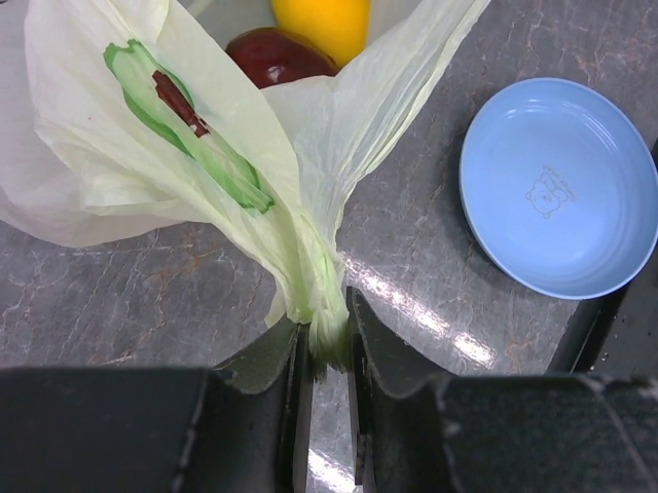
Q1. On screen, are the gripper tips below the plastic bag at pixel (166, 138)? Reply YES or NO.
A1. YES.

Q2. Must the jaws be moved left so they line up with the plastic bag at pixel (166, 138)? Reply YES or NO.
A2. YES.

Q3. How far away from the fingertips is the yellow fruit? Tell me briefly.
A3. It measures 9.2 inches.

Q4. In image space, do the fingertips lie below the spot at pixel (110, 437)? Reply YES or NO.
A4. NO.

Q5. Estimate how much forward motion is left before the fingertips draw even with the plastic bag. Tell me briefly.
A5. That'd be 1.9 inches.

